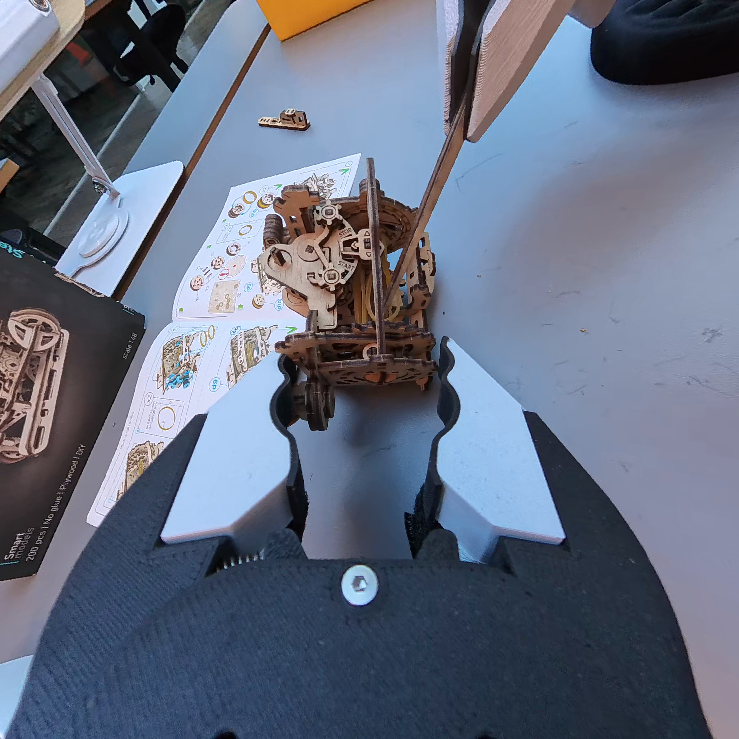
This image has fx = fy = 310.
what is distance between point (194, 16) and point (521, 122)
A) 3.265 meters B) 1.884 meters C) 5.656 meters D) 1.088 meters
C) 5.656 meters
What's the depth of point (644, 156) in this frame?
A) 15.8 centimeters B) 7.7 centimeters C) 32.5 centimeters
A) 15.8 centimeters
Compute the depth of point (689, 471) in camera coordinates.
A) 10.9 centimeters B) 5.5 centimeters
A) 10.9 centimeters
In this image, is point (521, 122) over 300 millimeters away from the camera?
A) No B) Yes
A) No
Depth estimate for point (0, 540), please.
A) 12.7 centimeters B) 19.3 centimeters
B) 19.3 centimeters
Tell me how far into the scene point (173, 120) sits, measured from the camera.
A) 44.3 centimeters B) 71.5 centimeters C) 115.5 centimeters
A) 44.3 centimeters
